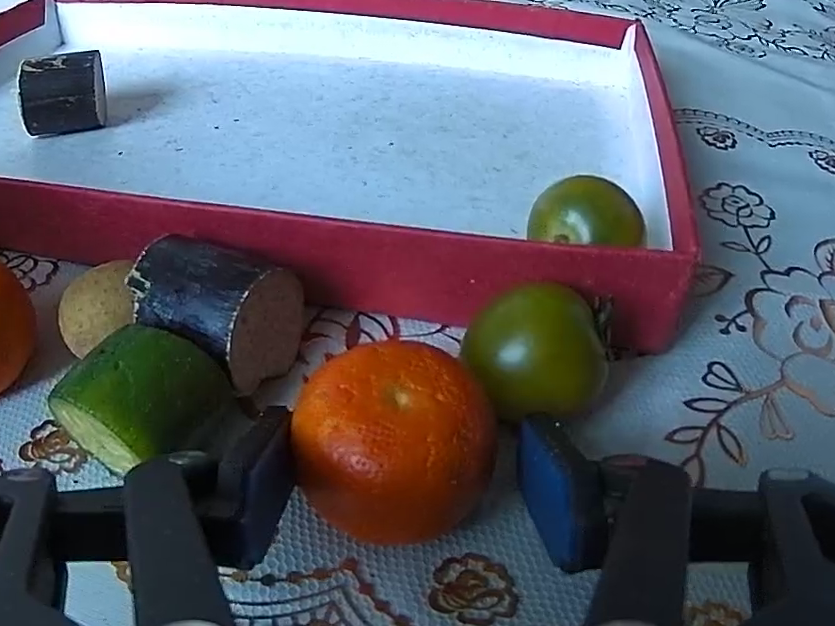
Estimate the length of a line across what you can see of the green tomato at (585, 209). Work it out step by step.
Real size ≈ 3.2 cm
Edges: (531, 207), (642, 213)
Size in the image = √((642 − 531)² + (213 − 207)²) = 111 px
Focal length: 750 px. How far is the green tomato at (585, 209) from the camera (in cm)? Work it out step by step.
Depth = focal length × real size ÷ size in the image = 750 × 3.2 ÷ 111 = 21.6 cm
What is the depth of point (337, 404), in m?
0.142
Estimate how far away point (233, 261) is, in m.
0.176
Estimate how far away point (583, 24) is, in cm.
32.8
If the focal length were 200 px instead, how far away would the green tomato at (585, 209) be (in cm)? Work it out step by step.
Depth = focal length × real size ÷ size in the image = 200 × 3.2 ÷ 111 = 5.8 cm
